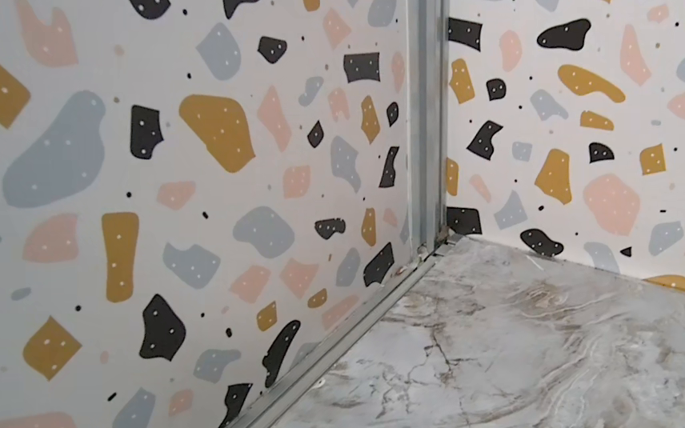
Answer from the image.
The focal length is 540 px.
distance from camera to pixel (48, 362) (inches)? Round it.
around 13 in
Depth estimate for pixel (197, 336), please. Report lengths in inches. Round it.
around 16 in
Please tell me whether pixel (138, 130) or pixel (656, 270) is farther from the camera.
pixel (656, 270)
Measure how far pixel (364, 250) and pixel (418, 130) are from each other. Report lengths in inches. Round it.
around 5 in
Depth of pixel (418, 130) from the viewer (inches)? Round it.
around 23 in
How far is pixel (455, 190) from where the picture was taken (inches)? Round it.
around 24 in
